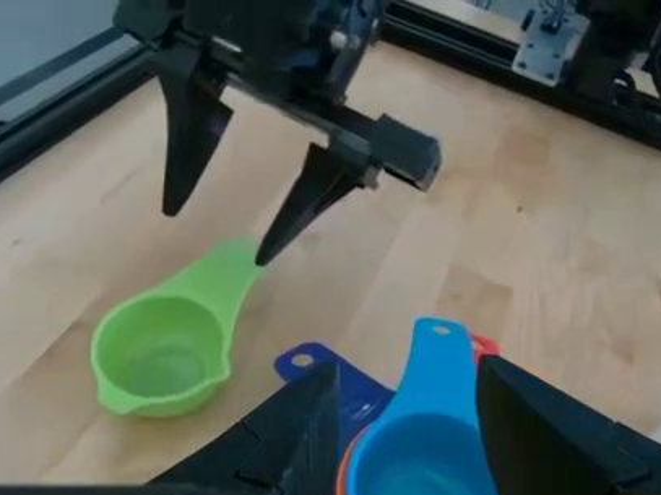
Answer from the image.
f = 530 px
The distance from the gripper fingertips to the small green plastic measuring cup is what?
A) 4.9 inches B) 8.5 inches
-> B) 8.5 inches
